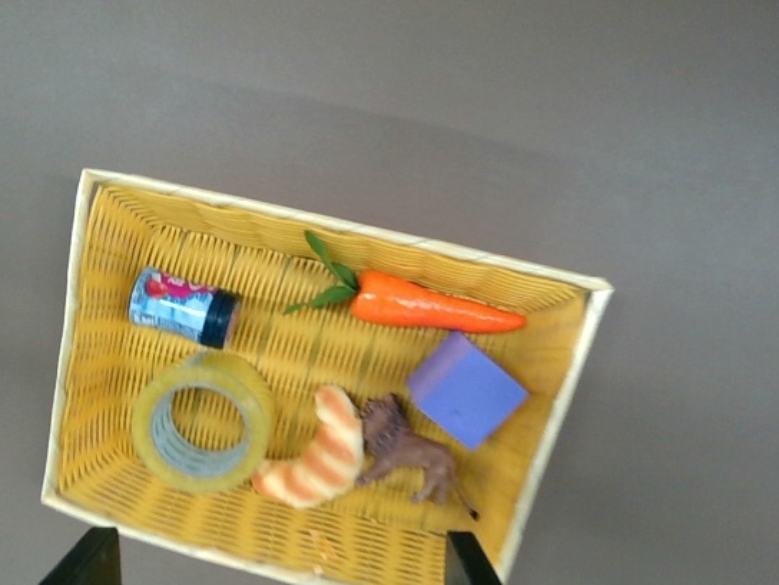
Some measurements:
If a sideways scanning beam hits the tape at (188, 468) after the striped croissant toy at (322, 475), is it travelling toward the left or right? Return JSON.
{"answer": "left"}

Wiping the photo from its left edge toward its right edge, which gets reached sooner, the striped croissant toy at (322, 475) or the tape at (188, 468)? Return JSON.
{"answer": "the tape"}

